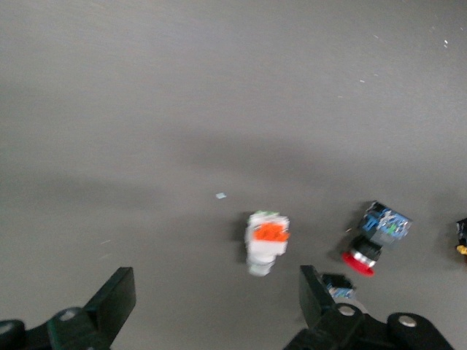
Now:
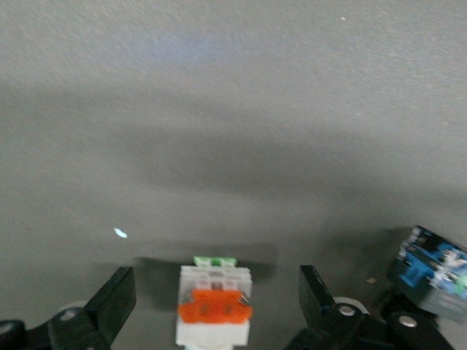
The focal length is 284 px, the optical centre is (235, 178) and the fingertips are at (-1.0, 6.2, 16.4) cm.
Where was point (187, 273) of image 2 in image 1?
[256, 217]
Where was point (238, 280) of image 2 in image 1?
[282, 221]
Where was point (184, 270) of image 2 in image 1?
[252, 215]
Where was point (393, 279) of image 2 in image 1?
[360, 228]
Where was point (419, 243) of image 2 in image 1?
[374, 208]
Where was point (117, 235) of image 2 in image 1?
[219, 197]
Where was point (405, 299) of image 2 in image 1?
[364, 238]
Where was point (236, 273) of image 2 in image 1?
[281, 218]
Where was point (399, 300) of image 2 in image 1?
[362, 239]
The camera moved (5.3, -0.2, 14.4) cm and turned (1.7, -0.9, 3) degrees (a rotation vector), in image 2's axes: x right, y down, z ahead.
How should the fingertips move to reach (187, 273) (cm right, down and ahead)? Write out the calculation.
In image 1: (256, 217)
Lens distortion: small
With the camera's turn undone = (256, 217) rotated by (-1.7, 0.9, -3) degrees = (263, 224)
Disparity in x = 263 − 187 = 76 px
Pixels from centre = 263 − 235 = 28 px
Depth = (focal length × move right − pixels from centre × move ahead) ÷ disparity = (284 × 5.3 − 28 × 14.4) ÷ 76 = (1505.2 − 403.2) ÷ 76 = 1102 ÷ 76 = 14.5 cm
Right of the camera = (x − centre x) × depth ÷ focal length = (187 − 235) × 14.5 ÷ 284 = -2.5 cm
Down from the camera = (y − centre y) × depth ÷ focal length = (273 − 178) × 14.5 ÷ 284 = 4.9 cm
Offset = (right, down, depth) − fingertips = (-2.5, 4.9, 14.5) − (-1.0, 6.2, 16.4) = (-1.5, -1.3, -1.9) cm
Is that point where the fingertips would close? maybe
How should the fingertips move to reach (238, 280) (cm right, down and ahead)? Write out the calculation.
In image 1: (282, 221)
Lens distortion: small
With the camera's turn undone = (282, 221) rotated by (-1.7, 0.9, -3) degrees = (289, 227)
Disparity in y = 227 − 280 = -53 px
Pixels from centre = 227 − 178 = 49 px
Depth = (focal length × move down − pixels from centre × move ahead) ÷ disparity = (284 × (-0.2) − 49 × 14.4) ÷ (-53) = (-56.8 − 705.6) ÷ (-53) = -762.4 ÷ (-53) = 14.4 cm
Right of the camera = (x − centre x) × depth ÷ focal length = (238 − 235) × 14.4 ÷ 284 = 0.2 cm
Down from the camera = (y − centre y) × depth ÷ focal length = (280 − 178) × 14.4 ÷ 284 = 5.2 cm
Offset = (right, down, depth) − fingertips = (0.2, 5.2, 14.4) − (-1.0, 6.2, 16.4) = (1.2, -1.0, -2.0) cm
Is that point where the fingertips would close? maybe
